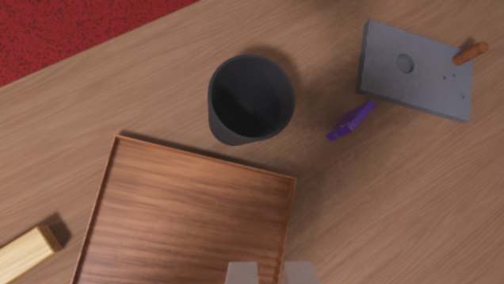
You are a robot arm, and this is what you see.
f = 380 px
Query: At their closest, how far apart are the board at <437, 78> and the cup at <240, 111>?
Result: Approximately 136 millimetres
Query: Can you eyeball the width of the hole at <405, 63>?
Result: Approximately 28 millimetres
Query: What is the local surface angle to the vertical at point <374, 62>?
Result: Approximately 90°
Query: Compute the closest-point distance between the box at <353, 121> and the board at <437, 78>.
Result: Approximately 30 millimetres
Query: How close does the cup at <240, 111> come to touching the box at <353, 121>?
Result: Approximately 79 millimetres
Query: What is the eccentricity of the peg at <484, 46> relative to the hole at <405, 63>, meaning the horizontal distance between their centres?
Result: Approximately 84 millimetres
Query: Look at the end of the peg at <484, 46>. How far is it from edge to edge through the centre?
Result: Approximately 15 millimetres
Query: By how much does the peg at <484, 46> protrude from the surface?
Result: Approximately 47 millimetres
